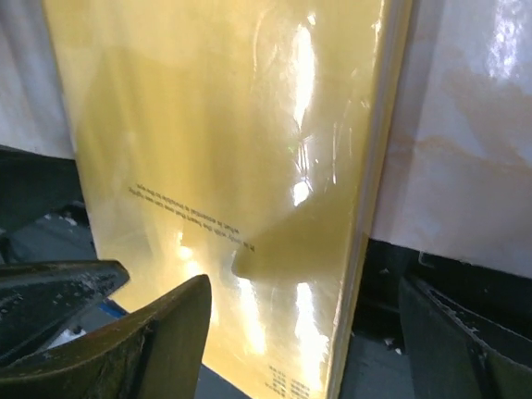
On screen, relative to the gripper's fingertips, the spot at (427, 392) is lower.
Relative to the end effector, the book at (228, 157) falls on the left.
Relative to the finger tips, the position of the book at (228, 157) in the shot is higher.
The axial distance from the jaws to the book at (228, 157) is 0.020 meters.
